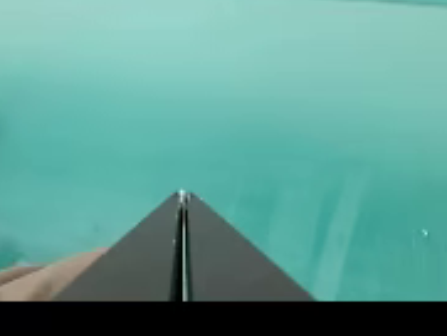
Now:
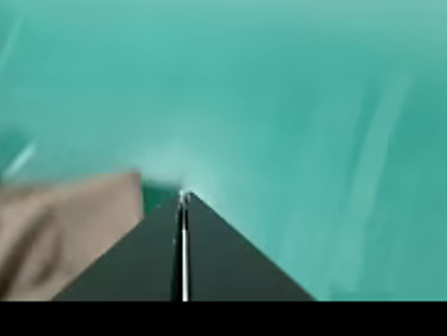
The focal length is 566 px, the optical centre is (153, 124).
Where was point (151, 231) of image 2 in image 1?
on the gripper
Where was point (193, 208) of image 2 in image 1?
on the gripper
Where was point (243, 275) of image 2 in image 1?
on the gripper
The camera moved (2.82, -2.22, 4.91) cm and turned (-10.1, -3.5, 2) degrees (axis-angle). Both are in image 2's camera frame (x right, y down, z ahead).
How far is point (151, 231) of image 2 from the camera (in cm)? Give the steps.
Match in image 1: it moves with the camera, so can't triangulate
Depth by eye ≈ 13.7 cm
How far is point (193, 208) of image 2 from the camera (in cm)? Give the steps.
Match in image 1: it moves with the camera, so can't triangulate
Depth by eye ≈ 16.0 cm
